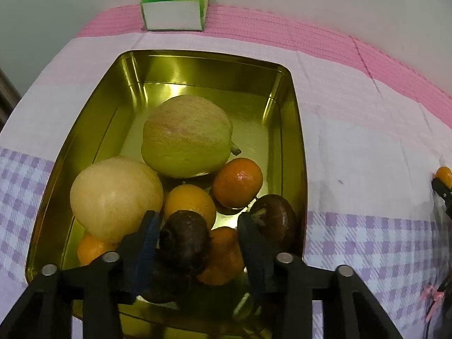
Width of the orange near (239, 182) please. (Unit: mm)

I'd put it at 38 millimetres.

